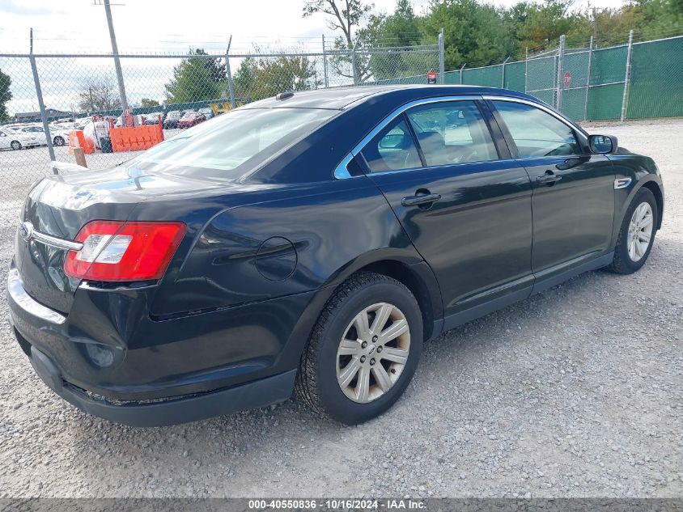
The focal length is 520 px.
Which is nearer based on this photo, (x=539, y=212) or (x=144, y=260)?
(x=144, y=260)

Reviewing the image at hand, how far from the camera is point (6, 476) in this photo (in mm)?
2325

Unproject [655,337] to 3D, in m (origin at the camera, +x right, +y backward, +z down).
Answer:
(2.04, -3.36, 0.53)

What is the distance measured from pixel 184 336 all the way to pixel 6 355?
7.34 ft

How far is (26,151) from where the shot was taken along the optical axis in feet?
70.8

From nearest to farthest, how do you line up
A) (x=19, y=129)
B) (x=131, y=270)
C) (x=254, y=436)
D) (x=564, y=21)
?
(x=131, y=270) → (x=254, y=436) → (x=19, y=129) → (x=564, y=21)

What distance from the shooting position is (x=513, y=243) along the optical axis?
319cm

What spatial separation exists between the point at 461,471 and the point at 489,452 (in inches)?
7.7

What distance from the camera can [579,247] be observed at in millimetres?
3751

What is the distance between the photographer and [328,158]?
2.46m

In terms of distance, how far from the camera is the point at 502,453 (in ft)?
7.77

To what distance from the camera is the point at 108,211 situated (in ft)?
6.50

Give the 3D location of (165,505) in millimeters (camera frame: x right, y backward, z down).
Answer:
(-729, -2142, 1032)

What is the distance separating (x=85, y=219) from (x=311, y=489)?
145cm

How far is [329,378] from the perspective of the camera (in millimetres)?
2389

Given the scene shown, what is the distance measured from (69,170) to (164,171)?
1123 millimetres

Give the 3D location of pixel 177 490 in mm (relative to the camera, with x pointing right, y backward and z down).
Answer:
(-704, -2224, 1009)

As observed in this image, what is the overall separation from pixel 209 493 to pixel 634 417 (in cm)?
207

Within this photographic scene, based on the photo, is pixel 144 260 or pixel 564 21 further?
pixel 564 21

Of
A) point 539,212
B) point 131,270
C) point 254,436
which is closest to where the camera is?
point 131,270

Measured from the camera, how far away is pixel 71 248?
2.04m

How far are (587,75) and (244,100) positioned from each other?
15290 millimetres

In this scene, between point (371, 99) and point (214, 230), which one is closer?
point (214, 230)
